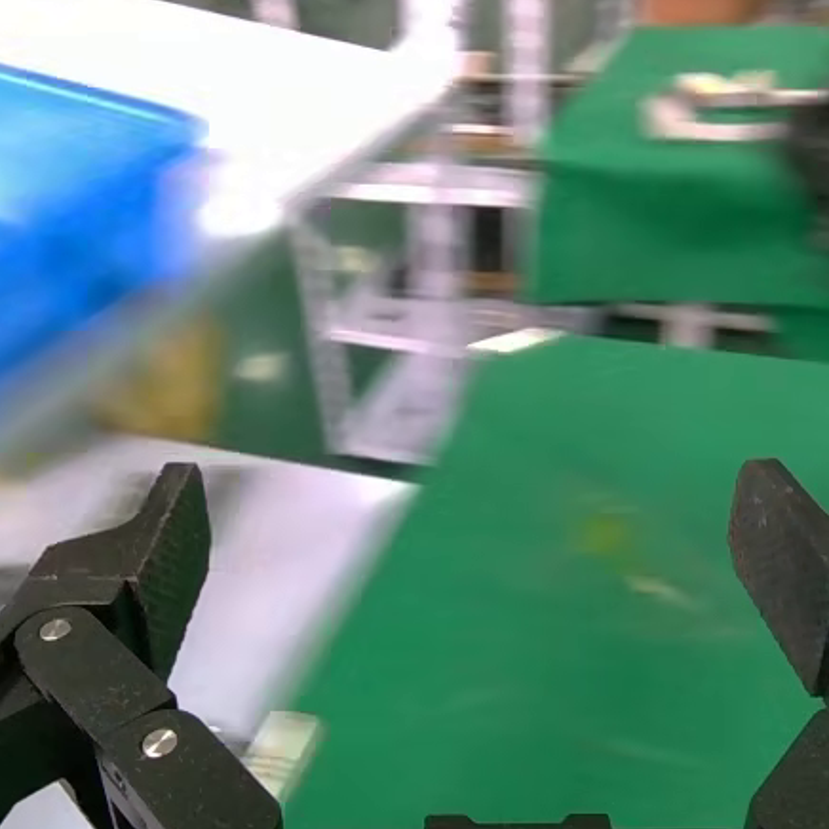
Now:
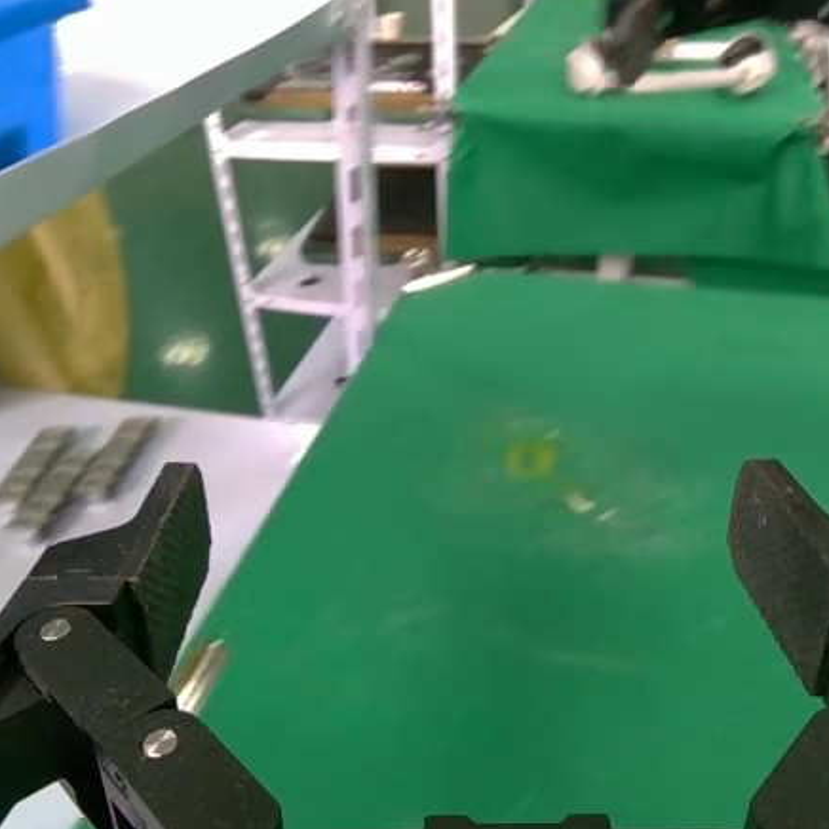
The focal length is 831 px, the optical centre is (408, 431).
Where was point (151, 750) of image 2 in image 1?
on the gripper
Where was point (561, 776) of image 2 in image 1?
out of view
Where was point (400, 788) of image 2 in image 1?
out of view
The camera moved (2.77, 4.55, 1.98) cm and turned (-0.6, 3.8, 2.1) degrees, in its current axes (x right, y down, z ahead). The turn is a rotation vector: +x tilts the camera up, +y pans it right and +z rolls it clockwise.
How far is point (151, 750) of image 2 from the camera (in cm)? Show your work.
Match in image 1: it moves with the camera, so can't triangulate
Estimated depth: about 8.6 cm
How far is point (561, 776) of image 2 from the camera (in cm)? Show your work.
Match in image 1: out of view, so can't triangulate
Estimated depth: about 38.3 cm
